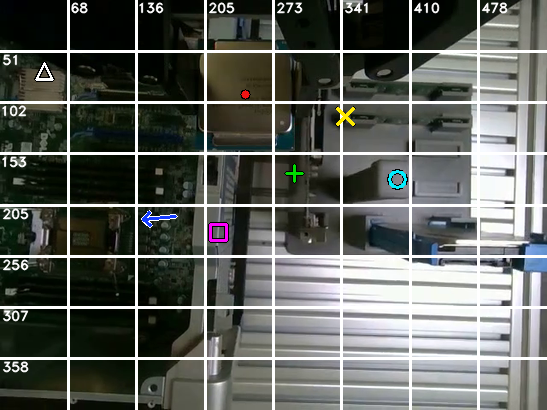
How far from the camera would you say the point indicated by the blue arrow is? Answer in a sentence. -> The distance from the camera to the point indicated by the blue arrow comes out to 14.3 in.
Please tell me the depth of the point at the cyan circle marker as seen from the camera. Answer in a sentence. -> The distance from the camera to the point at the cyan circle marker is 10.0 in.
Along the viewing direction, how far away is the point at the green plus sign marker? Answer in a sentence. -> The point at the green plus sign marker appears at a camera distance of 15.6 in.
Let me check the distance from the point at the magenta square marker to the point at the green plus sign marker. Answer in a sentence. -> The real-world distance between the point at the magenta square marker and the point at the green plus sign marker is approximately 7.5 in.
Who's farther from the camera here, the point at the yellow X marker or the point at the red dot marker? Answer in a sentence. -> Between the point at the red dot marker and the point at the yellow X marker, the one that lies farther from the camera is the point at the yellow X marker.
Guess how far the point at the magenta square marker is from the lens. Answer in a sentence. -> From where the picture was taken, the point at the magenta square marker is about 8.7 in away.
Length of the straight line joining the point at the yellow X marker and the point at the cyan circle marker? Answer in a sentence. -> The point at the cyan circle marker lies at a distance from the point at the yellow X marker of about 5.7 in.
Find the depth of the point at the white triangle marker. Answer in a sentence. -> In this image, the depth of the point at the white triangle marker is roughly 14.4 in.
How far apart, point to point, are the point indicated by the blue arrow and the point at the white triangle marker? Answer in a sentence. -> The distance separating the point indicated by the blue arrow and the point at the white triangle marker is roughly 7.7 in.
